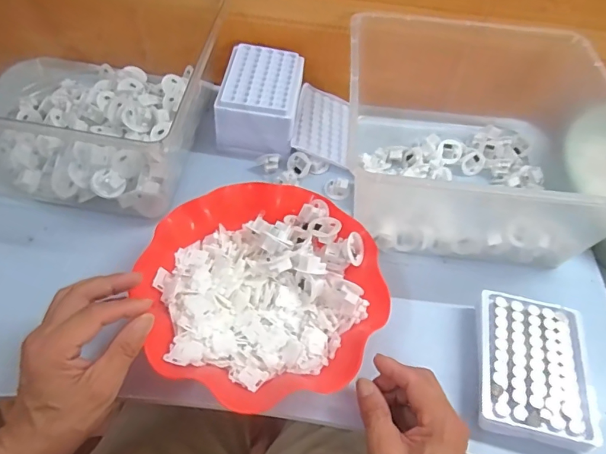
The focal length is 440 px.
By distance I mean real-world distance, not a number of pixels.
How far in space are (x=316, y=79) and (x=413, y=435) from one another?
1.628ft

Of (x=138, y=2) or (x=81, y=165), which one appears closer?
(x=81, y=165)

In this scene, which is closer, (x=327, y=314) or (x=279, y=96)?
(x=327, y=314)

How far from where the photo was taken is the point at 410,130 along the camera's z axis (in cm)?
64.6

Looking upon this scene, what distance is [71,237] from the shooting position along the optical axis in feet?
1.641

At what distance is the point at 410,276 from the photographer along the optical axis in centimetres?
50.0

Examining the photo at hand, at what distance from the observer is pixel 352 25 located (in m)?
0.560

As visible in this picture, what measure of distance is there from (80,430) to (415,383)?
25.3cm

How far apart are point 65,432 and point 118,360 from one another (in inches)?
2.26

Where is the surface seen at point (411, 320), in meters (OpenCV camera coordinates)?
(0.115, 0.099, 0.472)

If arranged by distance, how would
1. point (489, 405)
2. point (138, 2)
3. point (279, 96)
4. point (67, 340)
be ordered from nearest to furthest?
1. point (67, 340)
2. point (489, 405)
3. point (279, 96)
4. point (138, 2)

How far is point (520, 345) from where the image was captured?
420 millimetres

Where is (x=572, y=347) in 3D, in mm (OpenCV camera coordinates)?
(254, 114, 420)

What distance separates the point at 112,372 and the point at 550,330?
39.2 cm

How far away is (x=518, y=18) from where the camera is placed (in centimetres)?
56.0

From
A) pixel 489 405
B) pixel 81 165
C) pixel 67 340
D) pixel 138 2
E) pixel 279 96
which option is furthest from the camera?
pixel 138 2

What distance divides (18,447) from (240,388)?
15.8 centimetres

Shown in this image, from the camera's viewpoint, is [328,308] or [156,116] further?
[156,116]

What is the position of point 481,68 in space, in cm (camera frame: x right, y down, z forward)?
(24.7, -21.8, 61.4)

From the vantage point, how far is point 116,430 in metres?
0.506

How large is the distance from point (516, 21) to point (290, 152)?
330mm

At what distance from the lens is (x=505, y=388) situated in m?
0.395

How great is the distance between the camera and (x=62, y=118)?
1.668 ft
